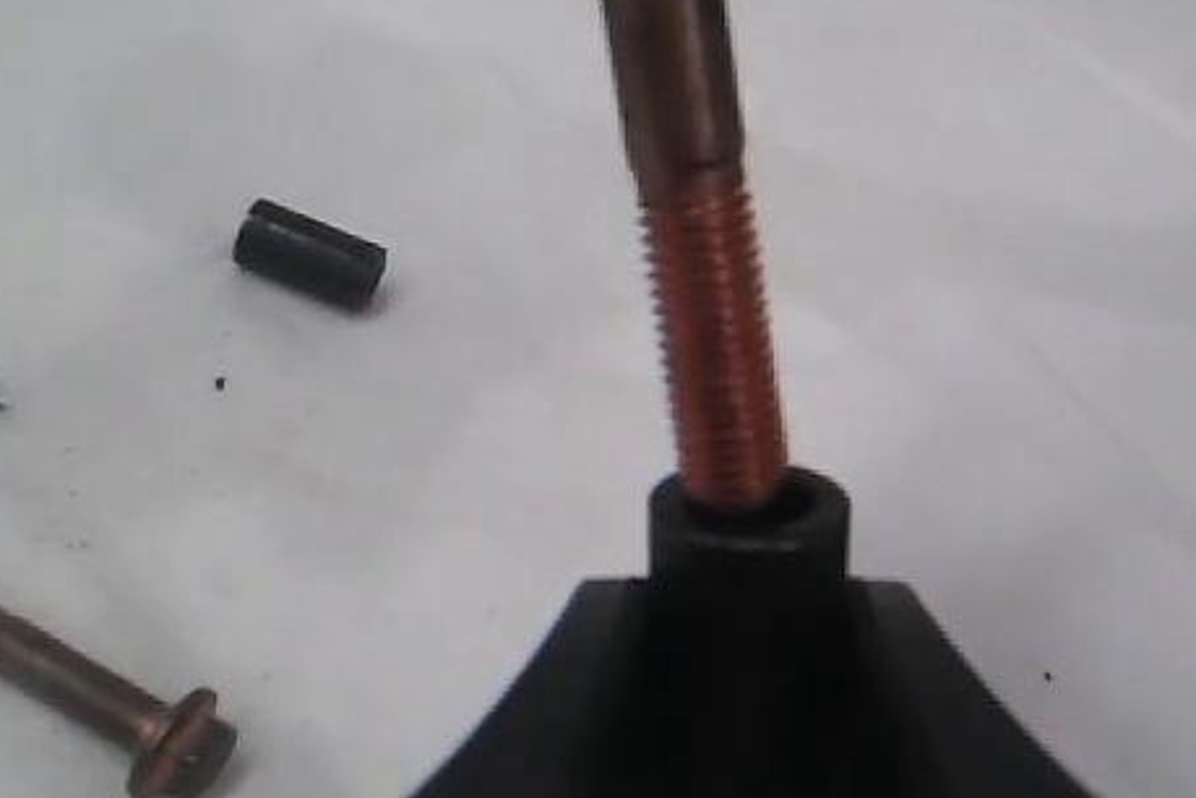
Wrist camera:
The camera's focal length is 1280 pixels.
Hey, how wide's the loose sleeve near (311, 254)? (in metres) Number only.
Answer: 0.019
what length is the loose sleeve near (311, 254)
(in metres) Number only.
Answer: 0.036
distance from the loose sleeve near (311, 254) to the short black sleeve near (749, 728)? (in metres) Number only.
Answer: 0.252
depth from camera for the short black sleeve near (749, 728)
(in metres) Number only.
Answer: 0.105
